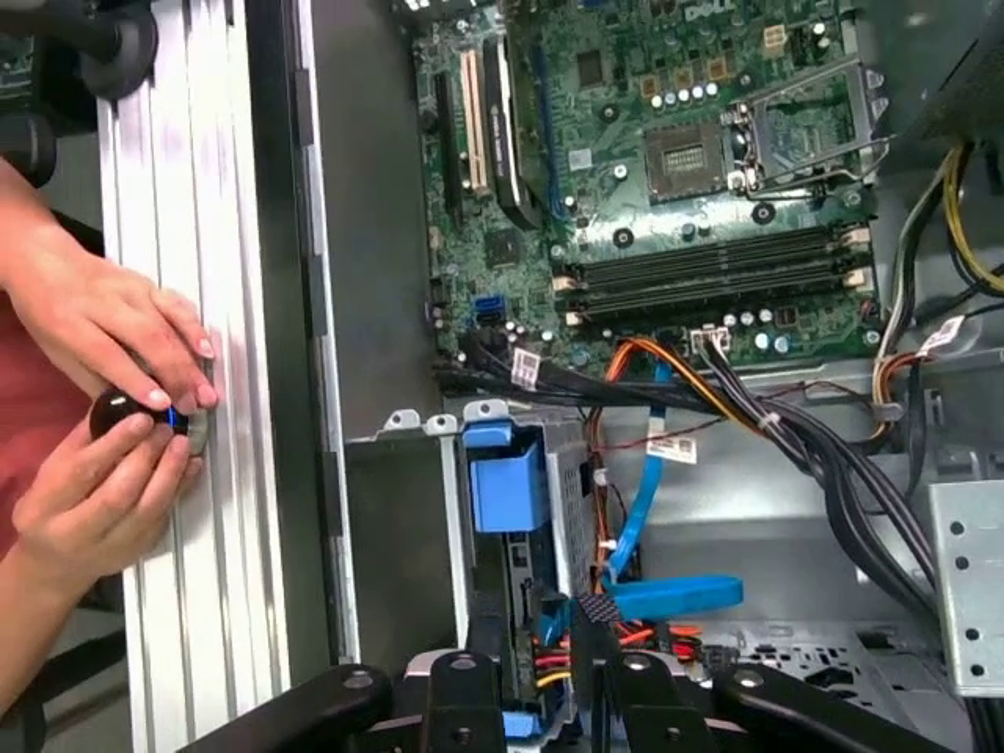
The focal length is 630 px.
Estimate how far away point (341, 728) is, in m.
0.10
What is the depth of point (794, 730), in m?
0.09
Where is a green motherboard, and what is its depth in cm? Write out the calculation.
Location: (656, 176)
Opposite edges: (426, 191), (867, 173)
Span in pixels = sqrt((867 - 426)^2 + (191 - 173)^2) = 441 px
Actual span ≈ 24.7 cm
Depth = focal length * actual span / span in pixels = 630 * 24.7 / 441 = 35.3 cm
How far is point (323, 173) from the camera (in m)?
0.25
